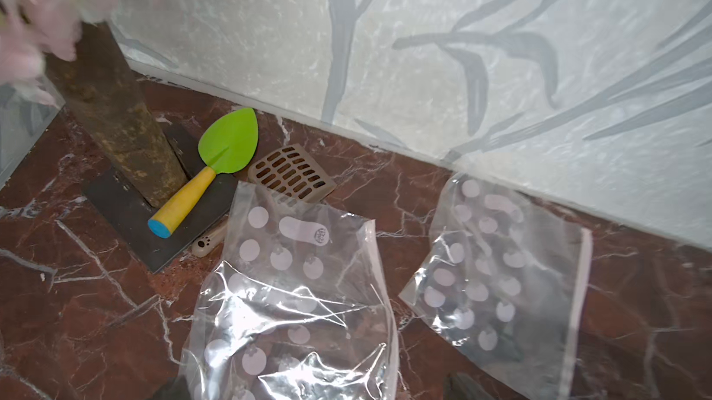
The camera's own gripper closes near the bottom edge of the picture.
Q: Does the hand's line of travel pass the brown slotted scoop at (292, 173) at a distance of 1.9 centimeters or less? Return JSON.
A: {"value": false}
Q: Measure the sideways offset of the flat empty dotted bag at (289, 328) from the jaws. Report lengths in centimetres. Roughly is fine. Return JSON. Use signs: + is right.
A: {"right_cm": -3}
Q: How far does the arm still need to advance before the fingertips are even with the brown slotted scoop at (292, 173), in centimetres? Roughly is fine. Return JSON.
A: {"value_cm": 31}
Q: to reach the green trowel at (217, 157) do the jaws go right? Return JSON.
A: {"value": false}
